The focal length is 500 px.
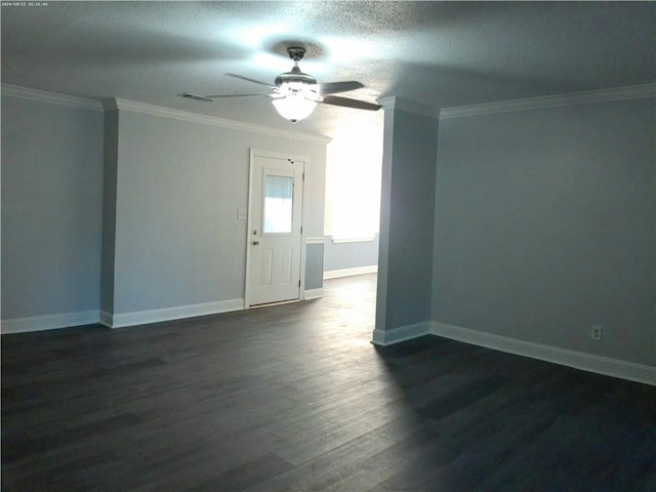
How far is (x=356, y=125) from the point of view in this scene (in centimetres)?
624

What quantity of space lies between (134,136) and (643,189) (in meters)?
4.84

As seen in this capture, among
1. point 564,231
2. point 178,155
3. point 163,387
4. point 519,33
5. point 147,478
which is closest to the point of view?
point 147,478

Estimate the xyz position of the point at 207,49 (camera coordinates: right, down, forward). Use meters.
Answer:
(-0.82, -1.34, 3.44)

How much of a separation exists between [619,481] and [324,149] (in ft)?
18.8

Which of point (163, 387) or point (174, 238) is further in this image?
point (174, 238)

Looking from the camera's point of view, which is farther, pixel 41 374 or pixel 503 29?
pixel 41 374

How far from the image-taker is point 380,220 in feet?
16.8

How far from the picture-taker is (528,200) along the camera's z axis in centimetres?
484

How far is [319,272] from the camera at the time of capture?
25.3ft

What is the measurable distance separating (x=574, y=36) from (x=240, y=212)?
14.4 feet

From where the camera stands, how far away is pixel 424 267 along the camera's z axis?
548 cm

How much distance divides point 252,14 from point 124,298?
12.0 feet

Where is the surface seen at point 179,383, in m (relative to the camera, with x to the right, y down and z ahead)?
(-1.12, 1.04, 3.81)

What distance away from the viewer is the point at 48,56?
12.3 feet

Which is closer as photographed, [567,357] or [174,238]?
[567,357]

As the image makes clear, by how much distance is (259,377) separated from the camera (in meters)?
4.02

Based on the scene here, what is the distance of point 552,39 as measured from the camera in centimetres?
303

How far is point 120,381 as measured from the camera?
379 centimetres

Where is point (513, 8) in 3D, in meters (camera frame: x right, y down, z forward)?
(0.96, -1.23, 2.61)

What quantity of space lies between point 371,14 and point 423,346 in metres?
3.34

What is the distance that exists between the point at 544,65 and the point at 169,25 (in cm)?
254

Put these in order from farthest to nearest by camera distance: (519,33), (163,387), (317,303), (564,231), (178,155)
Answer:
(317,303)
(178,155)
(564,231)
(163,387)
(519,33)
